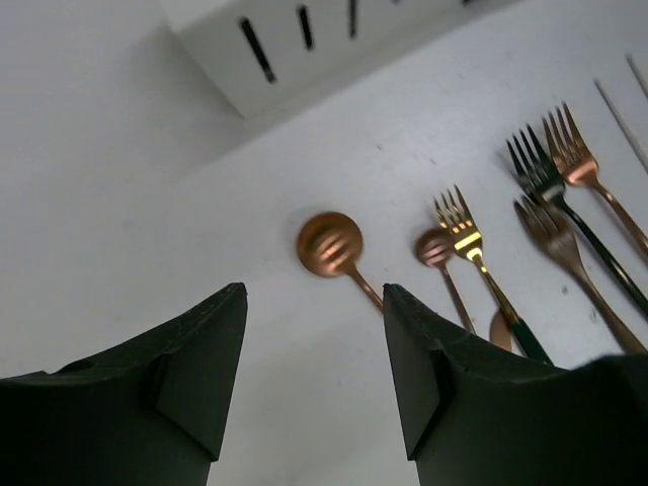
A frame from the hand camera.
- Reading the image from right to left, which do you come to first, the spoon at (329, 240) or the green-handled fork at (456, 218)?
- the green-handled fork
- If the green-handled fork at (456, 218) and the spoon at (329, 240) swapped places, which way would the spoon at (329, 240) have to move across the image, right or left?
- right
